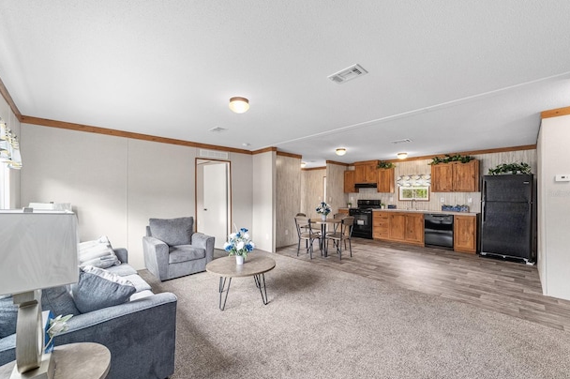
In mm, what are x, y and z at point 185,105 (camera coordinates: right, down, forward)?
(-1278, -1069, 3077)

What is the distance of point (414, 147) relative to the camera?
5.79 m

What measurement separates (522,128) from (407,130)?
5.92 ft

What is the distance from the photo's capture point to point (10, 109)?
292 centimetres

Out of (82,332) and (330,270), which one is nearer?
(82,332)

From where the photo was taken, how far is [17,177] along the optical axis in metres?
3.25

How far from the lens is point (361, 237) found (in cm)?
777

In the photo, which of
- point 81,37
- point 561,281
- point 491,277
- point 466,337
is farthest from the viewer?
point 491,277

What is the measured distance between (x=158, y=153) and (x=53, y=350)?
4142mm

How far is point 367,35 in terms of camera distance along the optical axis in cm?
176

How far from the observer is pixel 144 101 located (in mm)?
2942

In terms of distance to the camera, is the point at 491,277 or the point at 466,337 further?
the point at 491,277

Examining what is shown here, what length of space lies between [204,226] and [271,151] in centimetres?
248

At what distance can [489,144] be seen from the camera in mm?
5326

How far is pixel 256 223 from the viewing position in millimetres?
6182

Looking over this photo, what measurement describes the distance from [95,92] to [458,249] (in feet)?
25.0

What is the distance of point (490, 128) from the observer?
4170 millimetres

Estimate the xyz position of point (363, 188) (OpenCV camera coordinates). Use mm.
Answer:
(2682, -42, 8353)

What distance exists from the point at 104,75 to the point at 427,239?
24.1 ft

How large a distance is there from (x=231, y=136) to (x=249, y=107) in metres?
1.68

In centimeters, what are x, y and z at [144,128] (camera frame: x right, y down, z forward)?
(-244, -105, 417)

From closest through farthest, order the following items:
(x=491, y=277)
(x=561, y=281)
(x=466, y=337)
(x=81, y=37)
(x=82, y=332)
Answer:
(x=82, y=332), (x=81, y=37), (x=466, y=337), (x=561, y=281), (x=491, y=277)
